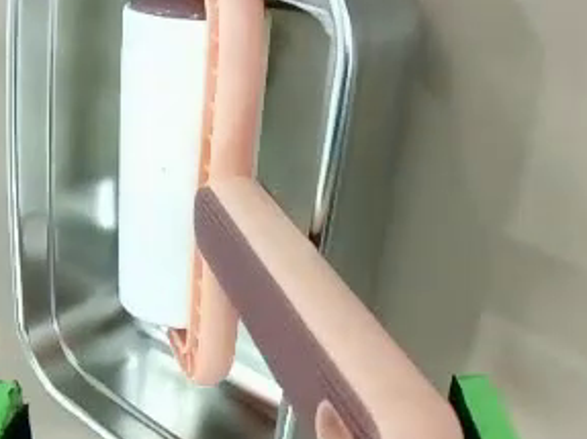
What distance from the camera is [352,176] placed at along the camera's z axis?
0.586ft

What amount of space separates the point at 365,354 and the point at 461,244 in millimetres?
94

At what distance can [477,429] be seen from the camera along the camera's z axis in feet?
0.405

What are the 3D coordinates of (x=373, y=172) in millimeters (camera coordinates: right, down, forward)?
(21, -12, 196)

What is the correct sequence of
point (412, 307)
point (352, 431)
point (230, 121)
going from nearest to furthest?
point (352, 431), point (230, 121), point (412, 307)

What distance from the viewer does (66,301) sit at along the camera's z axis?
0.926ft

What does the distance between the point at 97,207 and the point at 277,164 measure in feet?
0.261

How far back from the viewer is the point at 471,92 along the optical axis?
0.655 feet

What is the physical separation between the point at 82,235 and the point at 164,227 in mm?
73

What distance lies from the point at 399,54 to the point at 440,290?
75 millimetres

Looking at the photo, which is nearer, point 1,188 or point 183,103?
point 183,103

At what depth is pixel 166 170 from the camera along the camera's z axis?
0.212 meters

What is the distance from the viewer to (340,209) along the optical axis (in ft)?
0.578

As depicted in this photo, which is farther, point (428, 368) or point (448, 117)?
point (428, 368)

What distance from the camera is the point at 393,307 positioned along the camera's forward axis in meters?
0.236

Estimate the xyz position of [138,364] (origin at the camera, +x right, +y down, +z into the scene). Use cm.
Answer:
(-6.2, 5.8, 28.9)

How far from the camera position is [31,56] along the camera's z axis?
0.755ft

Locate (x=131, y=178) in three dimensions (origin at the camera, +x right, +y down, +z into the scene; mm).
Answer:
(-49, -12, 221)

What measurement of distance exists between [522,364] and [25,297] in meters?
0.178

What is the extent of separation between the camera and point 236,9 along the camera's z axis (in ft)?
0.583

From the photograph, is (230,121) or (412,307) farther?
(412,307)

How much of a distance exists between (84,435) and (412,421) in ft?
0.995

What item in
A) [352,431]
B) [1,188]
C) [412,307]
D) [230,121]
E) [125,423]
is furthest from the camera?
[1,188]
